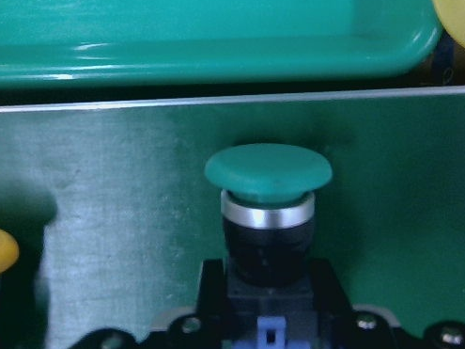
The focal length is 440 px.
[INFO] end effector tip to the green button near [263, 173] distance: 0.052 m
